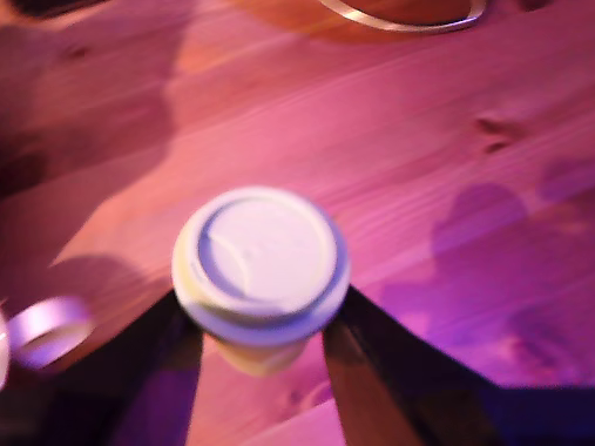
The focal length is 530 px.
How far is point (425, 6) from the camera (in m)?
0.425
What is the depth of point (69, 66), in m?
0.398
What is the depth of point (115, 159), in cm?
35.9
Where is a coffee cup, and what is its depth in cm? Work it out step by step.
Pixel: (259, 257)
Edges: (199, 210), (320, 330)
Apparent span = √((320 - 199)² + (330 - 210)²) = 170 px
Physical span ≈ 3.1 cm
Depth = focal length · physical span / apparent span = 530 · 3.1 / 170 = 9.7 cm
